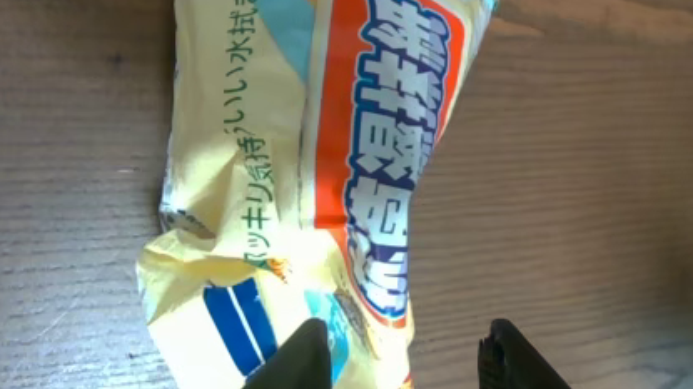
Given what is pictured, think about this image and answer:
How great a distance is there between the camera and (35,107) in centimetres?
17.1

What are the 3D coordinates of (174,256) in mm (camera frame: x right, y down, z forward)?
(-44, 16, 147)

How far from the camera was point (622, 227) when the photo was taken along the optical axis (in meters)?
0.256

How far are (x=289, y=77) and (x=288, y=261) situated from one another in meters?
0.044

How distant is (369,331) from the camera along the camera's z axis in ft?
0.439

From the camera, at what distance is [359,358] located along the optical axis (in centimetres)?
13.6

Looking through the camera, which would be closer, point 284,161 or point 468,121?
point 284,161

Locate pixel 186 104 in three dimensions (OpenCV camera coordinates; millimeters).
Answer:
(-41, -23, 143)

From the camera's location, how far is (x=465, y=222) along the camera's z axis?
226 mm

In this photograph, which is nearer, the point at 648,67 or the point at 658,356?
the point at 648,67

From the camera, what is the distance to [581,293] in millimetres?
255

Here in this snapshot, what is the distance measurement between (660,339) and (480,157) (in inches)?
6.18

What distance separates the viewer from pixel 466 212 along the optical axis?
8.88 inches

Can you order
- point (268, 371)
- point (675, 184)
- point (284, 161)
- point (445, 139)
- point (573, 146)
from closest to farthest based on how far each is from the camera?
point (268, 371) < point (284, 161) < point (445, 139) < point (573, 146) < point (675, 184)

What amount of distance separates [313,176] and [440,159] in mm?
98

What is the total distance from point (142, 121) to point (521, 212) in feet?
0.512

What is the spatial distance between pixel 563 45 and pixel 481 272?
0.106 metres

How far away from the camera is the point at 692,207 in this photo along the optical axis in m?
0.270

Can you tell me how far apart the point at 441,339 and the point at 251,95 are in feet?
0.484

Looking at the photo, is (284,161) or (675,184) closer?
(284,161)

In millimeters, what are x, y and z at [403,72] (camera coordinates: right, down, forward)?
(14, -30, 130)

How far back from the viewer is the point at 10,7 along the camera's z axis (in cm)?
16.3

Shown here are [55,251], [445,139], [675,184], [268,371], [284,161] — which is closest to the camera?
[268,371]
